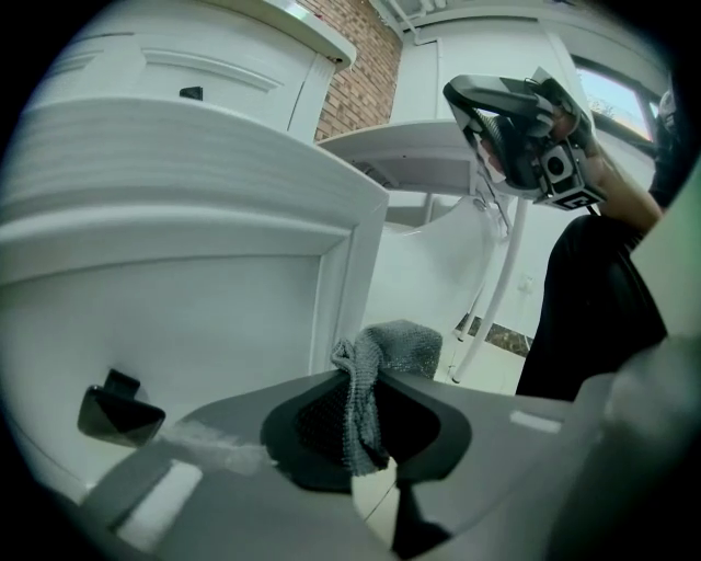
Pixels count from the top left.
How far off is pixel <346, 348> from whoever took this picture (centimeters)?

10.6cm.

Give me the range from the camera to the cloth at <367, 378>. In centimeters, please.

9.1cm.

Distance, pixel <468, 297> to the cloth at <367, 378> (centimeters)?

48.9cm.

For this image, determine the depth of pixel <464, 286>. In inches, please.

17.0in.

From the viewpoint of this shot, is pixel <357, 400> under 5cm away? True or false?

False.

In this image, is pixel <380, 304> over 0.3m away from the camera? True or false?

True.

